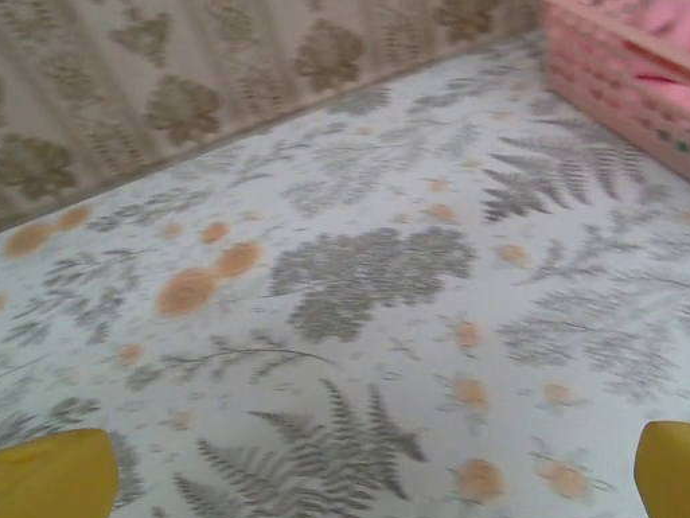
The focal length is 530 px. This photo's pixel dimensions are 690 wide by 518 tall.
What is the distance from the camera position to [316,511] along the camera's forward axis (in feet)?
0.795

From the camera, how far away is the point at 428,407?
0.861 ft

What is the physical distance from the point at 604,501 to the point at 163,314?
27.3 centimetres

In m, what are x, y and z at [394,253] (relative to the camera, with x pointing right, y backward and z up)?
(0.032, -0.336, 0.003)

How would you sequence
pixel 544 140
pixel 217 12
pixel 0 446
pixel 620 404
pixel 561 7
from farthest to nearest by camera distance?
pixel 217 12 > pixel 544 140 > pixel 561 7 > pixel 0 446 > pixel 620 404

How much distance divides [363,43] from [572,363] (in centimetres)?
35.1

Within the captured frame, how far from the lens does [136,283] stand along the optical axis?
374 mm

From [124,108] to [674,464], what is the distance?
0.481m

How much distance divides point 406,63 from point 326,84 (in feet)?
0.270

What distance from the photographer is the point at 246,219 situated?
0.392m

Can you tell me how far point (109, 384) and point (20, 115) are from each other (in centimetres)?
26.3

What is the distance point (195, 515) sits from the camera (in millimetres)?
255

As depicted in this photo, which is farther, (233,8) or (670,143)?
(233,8)

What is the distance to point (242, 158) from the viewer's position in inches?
17.56

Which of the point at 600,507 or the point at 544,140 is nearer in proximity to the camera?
the point at 600,507

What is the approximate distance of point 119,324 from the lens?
0.351m

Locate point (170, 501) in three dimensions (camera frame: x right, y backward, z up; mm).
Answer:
(-87, -262, -121)

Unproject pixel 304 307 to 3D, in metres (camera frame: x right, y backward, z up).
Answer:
(-0.025, -0.324, -0.030)

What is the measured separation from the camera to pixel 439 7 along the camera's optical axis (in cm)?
48.0

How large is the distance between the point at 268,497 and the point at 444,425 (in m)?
0.092

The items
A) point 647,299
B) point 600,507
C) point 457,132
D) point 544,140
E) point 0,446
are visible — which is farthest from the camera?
point 457,132

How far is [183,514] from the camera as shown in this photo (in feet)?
0.842

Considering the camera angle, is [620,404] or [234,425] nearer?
[620,404]
